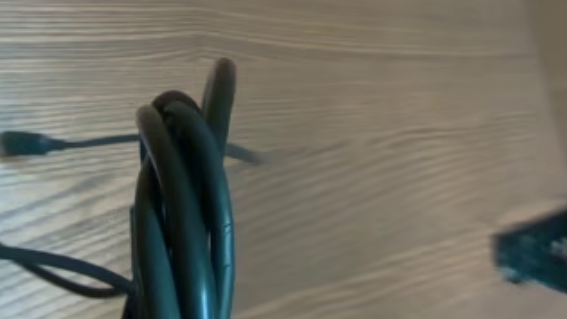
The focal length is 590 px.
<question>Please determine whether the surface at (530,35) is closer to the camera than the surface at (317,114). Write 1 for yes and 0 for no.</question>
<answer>0</answer>
